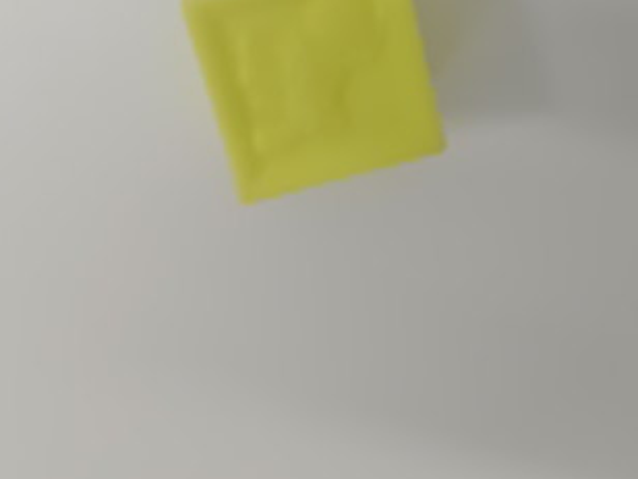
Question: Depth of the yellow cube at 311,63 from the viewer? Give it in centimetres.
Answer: That's 25.1cm.

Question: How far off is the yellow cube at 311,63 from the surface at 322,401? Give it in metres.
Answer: approx 0.129m

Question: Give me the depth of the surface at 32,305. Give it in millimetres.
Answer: About 327mm.

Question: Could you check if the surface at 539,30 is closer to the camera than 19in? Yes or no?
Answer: Yes

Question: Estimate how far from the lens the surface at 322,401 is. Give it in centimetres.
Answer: Looks like 34.0cm.

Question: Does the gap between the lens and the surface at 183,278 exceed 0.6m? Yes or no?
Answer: No

